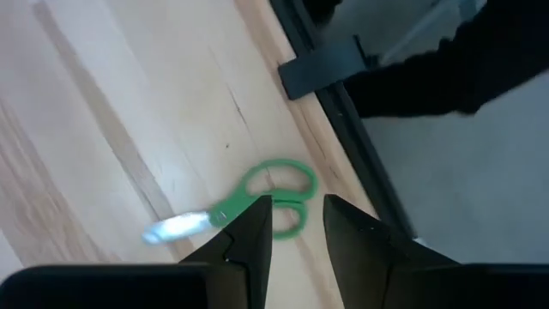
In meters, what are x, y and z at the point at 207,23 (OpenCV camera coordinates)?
(-0.048, -0.093, 0.192)

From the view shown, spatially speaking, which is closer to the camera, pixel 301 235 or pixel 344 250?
pixel 344 250

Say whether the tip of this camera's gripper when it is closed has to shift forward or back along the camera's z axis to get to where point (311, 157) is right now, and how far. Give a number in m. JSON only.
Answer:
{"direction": "forward", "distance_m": 0.094}

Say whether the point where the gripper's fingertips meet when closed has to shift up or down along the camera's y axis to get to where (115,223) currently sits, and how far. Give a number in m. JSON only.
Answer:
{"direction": "down", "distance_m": 0.028}

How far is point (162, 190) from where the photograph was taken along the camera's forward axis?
0.20 metres

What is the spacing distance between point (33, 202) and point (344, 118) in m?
0.23

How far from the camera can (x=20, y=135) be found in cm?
18.5

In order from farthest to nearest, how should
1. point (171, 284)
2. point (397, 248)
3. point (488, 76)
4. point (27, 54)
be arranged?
point (488, 76) > point (27, 54) > point (397, 248) > point (171, 284)

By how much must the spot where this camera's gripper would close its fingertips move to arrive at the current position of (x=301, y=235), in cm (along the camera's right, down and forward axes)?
(0.9, 3.9, 9.6)

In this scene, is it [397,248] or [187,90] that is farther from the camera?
[187,90]

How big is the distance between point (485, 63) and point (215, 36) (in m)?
0.21

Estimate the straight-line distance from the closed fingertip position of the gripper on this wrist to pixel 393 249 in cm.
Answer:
5.0

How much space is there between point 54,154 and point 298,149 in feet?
0.55

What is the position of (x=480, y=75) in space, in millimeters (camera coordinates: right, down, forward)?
(159, -63, 213)

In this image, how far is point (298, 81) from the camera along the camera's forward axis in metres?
0.19

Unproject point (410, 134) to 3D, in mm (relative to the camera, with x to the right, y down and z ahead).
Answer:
(103, -18, 213)

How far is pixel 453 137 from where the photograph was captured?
8.46 inches

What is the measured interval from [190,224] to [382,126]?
158mm

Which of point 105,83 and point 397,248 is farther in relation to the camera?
point 105,83

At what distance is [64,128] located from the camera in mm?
188

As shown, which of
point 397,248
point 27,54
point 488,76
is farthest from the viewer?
point 488,76

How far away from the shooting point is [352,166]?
20.9 cm

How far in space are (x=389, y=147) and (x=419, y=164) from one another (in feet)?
0.10

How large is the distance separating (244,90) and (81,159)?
12.2 centimetres

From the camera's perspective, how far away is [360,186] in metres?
0.21

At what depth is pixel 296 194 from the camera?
0.656ft

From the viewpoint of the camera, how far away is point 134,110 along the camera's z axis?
19.1 centimetres
